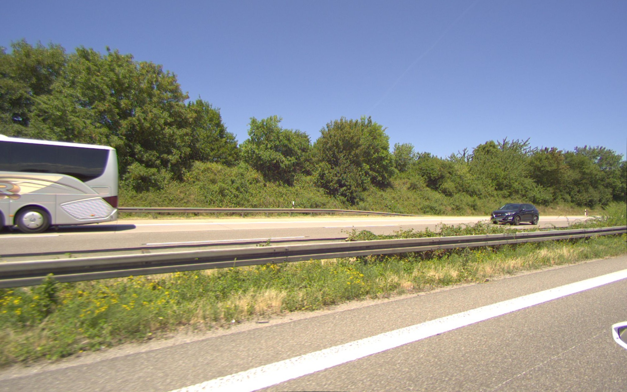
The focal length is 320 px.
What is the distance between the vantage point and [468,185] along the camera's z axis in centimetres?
4685

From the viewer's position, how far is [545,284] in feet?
19.2

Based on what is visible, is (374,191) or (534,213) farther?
(374,191)

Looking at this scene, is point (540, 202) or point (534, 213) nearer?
point (534, 213)

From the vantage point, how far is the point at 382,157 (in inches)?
1535

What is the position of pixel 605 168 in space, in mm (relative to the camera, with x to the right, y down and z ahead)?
(66097, -6617, 73308)

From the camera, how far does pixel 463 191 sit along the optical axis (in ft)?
153

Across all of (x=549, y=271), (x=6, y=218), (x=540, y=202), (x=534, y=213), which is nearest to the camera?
(x=549, y=271)

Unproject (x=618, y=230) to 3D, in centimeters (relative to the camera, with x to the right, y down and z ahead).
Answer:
(1178, 119, 1249)

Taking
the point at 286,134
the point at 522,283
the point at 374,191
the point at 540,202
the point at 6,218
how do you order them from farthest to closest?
1. the point at 540,202
2. the point at 374,191
3. the point at 286,134
4. the point at 6,218
5. the point at 522,283

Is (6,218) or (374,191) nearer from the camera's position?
(6,218)

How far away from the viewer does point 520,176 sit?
54635 mm

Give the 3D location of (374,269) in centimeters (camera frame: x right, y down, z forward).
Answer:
(106, 125, 584)

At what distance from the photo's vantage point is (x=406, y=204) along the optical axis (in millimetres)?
37602

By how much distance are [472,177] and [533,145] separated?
19532 millimetres

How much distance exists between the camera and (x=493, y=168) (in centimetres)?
5243

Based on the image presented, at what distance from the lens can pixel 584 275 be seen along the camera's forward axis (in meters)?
6.73

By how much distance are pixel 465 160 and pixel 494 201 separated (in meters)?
8.49

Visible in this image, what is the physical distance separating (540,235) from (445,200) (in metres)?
33.1

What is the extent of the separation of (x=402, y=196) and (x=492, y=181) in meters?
22.5

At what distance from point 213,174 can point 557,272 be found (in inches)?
997

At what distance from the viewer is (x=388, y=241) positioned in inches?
267

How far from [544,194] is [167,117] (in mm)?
59180
